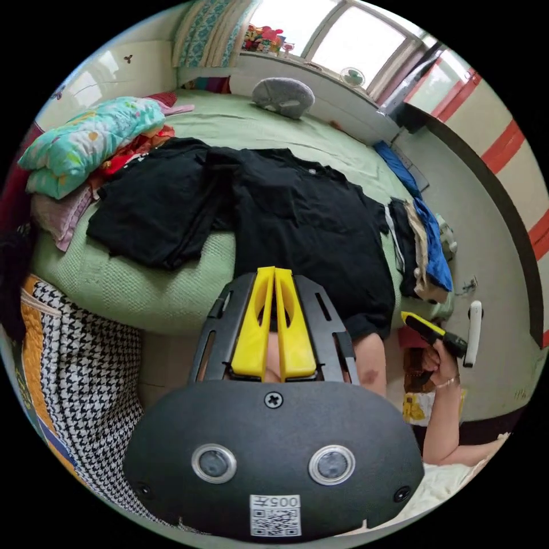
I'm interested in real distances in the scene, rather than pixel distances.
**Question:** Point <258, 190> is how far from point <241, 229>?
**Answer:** Looks like 96 millimeters.

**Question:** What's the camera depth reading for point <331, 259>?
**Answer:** Point <331, 259> sits about 333 millimeters away.

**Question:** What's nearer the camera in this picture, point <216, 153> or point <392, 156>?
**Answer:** Should be point <216, 153>.

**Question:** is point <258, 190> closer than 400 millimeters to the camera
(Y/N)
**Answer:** Y

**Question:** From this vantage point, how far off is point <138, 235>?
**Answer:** 208 millimeters.

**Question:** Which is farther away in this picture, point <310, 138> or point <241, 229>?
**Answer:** Probably point <310, 138>.

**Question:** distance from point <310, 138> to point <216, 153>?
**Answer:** approx 623 millimeters

